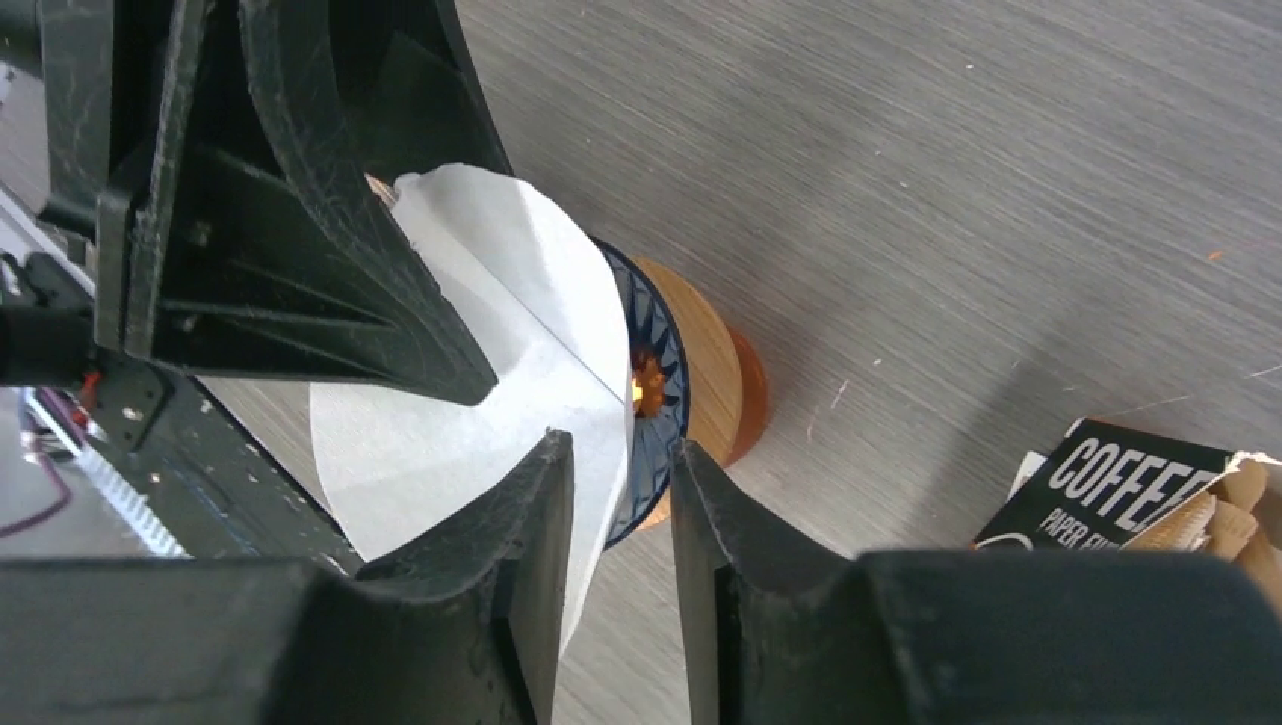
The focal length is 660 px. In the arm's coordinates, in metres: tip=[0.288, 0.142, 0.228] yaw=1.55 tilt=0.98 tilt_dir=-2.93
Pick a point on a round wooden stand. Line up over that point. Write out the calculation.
Round wooden stand: at (727, 376)
Where the gripper would land: (619, 449)
Offset right in the image ≈ 0.012 m
Offset up in the image ≈ 0.020 m
Image right, in the arm's axes = (cos(yaw), sin(yaw)) = (cos(1.55), sin(1.55)) = (0.021, 1.000)
Image up, in the arm's axes = (-sin(yaw), cos(yaw)) = (-1.000, 0.021)
Move = offset right × image right + offset up × image up = 0.012 × (0.021, 1.000) + 0.020 × (-1.000, 0.021) = (-0.020, 0.012) m
Goal = tip + move = (0.288, 0.142) + (-0.020, 0.012) = (0.268, 0.154) m
Distance to move = √((-0.020)² + 0.012²) = 0.023 m
Lined up to begin with (within 0.02 m)? 0.023 ≥ 0.02, so no
